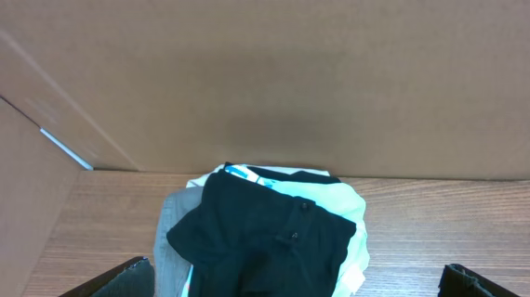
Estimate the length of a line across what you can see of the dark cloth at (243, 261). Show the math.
Physical span: about 21.0 cm
Endpoints: (167, 236), (332, 292)
Apparent span = sqrt((332 - 167)^2 + (292 - 236)^2) = 174 px
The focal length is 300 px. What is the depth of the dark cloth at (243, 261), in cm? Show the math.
Distance from the camera = focal length * physical span / apparent span = 300 * 21.0 / 174 = 36.2 cm
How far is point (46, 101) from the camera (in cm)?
41.7
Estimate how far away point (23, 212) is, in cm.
48.1
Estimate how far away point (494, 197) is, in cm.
55.4
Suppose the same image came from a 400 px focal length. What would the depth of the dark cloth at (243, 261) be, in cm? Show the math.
Distance from the camera = focal length * physical span / apparent span = 400 * 21.0 / 174 = 48.3 cm
